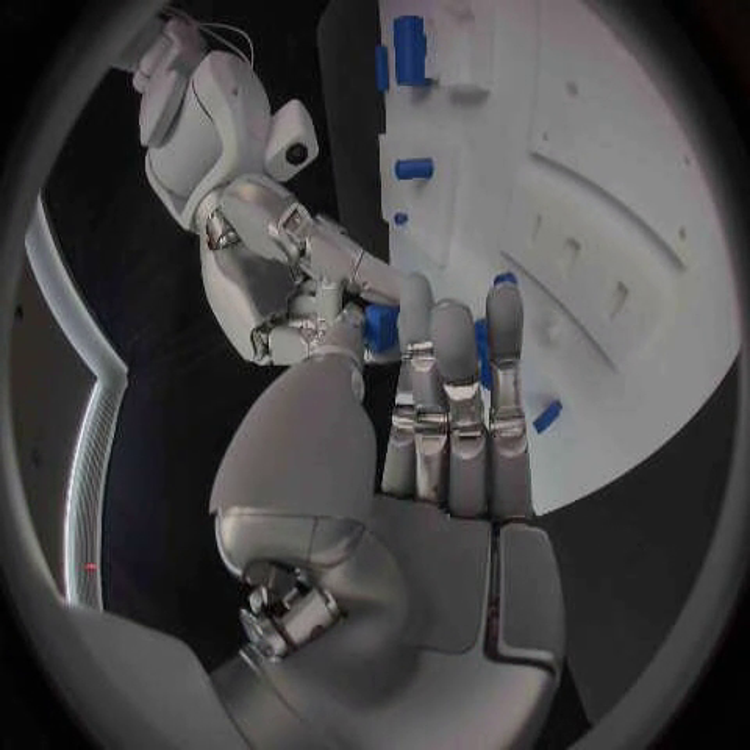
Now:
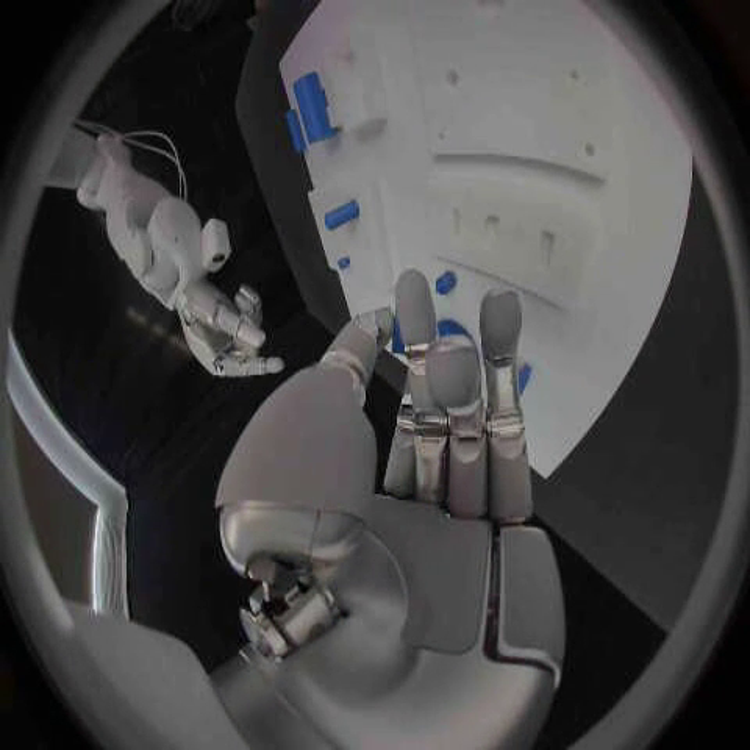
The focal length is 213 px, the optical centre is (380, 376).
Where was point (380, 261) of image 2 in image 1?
[441, 232]
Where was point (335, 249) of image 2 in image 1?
[393, 201]
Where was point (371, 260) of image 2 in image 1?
[431, 227]
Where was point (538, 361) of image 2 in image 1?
[569, 402]
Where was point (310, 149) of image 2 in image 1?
[395, 90]
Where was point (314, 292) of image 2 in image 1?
[358, 237]
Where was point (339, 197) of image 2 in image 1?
[414, 150]
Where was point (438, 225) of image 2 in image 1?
[514, 223]
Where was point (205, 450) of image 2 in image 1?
[213, 354]
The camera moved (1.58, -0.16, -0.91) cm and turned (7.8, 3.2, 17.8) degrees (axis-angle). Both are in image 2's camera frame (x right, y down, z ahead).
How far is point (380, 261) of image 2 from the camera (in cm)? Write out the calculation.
Match in image 1: (441, 232)
Lens distortion: too large to triangulate
Estimated depth ≈ 22.2 cm
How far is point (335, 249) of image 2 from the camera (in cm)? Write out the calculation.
Match in image 1: (393, 201)
Lens distortion: too large to triangulate
Estimated depth ≈ 27.5 cm
